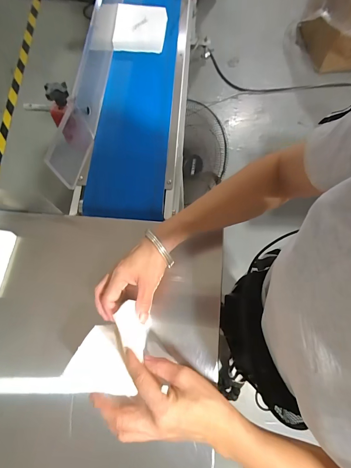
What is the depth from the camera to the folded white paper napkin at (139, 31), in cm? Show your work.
Edges: (113, 29), (166, 29)
Real size across the view: about 12.4 cm
Apparent size = 166 - 113 = 53 px
Focal length: about 270 px
Distance from the camera = focal length * real size / apparent size = 270 * 12.4 / 53 = 63.2 cm
